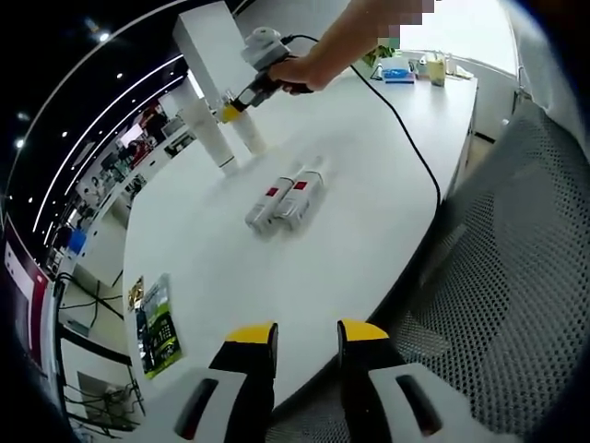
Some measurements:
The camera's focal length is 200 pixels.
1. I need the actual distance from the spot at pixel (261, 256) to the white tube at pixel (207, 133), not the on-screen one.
I'd say 28 cm.
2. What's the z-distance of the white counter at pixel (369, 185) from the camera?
About 25 cm from the camera.
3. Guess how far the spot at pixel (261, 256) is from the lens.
Around 23 cm.
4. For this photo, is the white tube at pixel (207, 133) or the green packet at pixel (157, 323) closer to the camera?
Should be the green packet.
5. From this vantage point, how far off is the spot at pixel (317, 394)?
It's about 13 cm away.
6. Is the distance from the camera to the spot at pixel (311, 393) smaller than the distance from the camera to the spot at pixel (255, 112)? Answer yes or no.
Yes.
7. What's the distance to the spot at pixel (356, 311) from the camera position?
Approximately 16 cm.
